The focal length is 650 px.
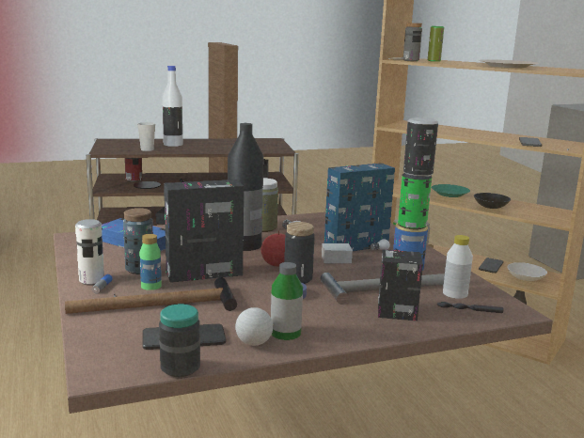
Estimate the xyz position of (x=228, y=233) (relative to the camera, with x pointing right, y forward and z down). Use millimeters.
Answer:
(-141, 1422, 32)

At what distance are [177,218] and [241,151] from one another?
0.268 meters

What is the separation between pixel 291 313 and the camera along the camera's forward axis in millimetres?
1168

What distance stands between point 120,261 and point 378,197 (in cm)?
64.7

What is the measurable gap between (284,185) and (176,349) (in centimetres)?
158.4

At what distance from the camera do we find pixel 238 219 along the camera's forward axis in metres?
1.420

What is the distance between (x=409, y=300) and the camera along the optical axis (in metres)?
1.266

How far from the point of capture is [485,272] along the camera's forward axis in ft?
8.576

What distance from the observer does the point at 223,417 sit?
6.808 ft

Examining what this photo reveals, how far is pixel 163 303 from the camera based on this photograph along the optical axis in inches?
50.77

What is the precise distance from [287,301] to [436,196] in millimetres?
1641

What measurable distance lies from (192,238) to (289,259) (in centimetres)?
21.5

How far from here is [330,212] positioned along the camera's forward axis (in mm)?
1621

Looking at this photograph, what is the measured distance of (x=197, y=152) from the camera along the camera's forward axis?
241.1 cm

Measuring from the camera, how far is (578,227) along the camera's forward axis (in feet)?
7.906

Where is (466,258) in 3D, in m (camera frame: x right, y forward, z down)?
(0.365, 1.363, 0.083)

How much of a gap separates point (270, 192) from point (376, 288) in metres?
0.461

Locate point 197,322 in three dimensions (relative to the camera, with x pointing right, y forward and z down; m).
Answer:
(-0.153, 1.044, 0.168)
